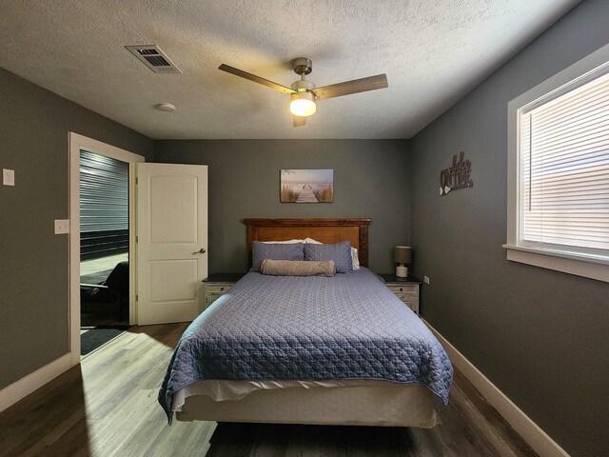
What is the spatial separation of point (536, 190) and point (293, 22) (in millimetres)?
1753

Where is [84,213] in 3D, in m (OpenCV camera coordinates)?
(-3.26, -0.22, 4.09)

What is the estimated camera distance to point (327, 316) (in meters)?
1.82

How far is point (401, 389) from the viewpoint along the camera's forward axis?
5.19 ft

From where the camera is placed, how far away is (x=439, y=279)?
2930 millimetres

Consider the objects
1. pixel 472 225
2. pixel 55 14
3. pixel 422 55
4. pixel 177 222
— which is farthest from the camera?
pixel 177 222

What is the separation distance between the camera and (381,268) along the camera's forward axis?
3820 millimetres

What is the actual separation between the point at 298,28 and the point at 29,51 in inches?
69.6

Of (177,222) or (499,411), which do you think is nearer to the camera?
(499,411)

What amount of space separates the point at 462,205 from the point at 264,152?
2523 mm

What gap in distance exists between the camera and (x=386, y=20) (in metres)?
1.50

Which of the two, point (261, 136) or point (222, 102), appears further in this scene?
point (261, 136)

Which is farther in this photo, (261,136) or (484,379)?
(261,136)

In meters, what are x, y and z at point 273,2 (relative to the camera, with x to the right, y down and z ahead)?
(-0.16, -1.13, 1.38)

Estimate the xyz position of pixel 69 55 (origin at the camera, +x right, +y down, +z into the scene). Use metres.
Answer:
(-1.56, -1.15, 1.84)

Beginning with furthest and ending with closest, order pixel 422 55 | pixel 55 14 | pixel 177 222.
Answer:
pixel 177 222, pixel 422 55, pixel 55 14

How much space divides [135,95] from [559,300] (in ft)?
11.2

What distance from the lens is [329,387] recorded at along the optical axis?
1595 mm

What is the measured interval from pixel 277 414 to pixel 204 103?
8.52 ft

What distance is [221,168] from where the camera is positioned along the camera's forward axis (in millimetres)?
3818

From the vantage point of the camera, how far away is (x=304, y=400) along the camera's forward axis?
160cm

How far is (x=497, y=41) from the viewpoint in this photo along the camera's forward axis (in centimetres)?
167

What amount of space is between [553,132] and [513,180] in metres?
0.33
